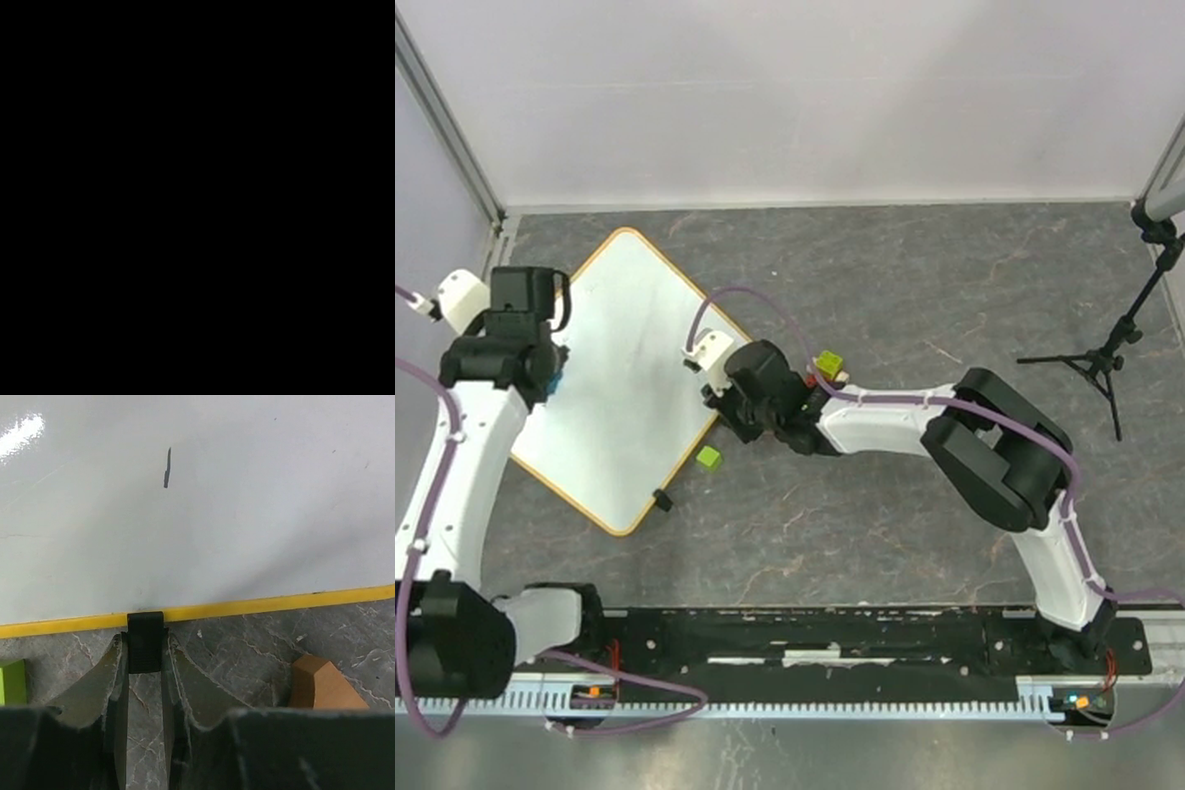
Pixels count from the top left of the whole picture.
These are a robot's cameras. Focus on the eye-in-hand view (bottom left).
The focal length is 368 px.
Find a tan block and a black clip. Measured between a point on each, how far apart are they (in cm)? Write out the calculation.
Tan block: at (319, 684), depth ≈ 14.1 cm
Black clip: at (147, 628), depth ≈ 14.4 cm
Offset in the image plane ≈ 7.0 cm
Depth offset = 14.4 - 14.1 = 0.3 cm
Total distance = √(offset in the image plane² + depth offset²) = √(7.0² + 0.3²) = 7.0 cm
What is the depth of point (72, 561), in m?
0.16
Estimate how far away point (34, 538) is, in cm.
15.9
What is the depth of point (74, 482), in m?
0.15
